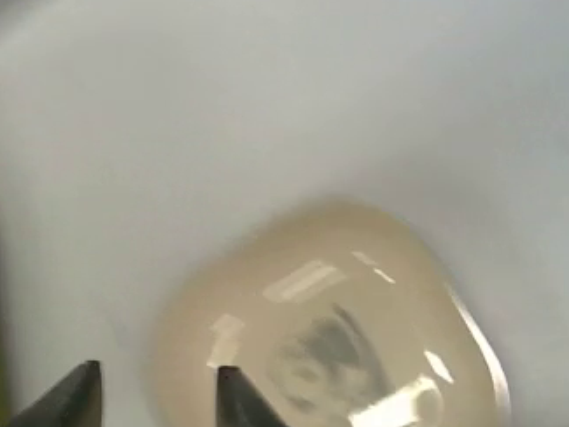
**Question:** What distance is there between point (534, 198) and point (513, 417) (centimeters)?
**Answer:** 9.5 cm.

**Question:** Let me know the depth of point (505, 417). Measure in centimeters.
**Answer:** 30.0 cm.

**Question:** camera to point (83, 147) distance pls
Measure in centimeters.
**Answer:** 41.5 cm.

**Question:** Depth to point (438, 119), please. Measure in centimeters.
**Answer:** 34.3 cm.

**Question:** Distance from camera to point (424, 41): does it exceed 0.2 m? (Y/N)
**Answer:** Y.

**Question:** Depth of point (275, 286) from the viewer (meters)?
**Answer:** 0.350 m.

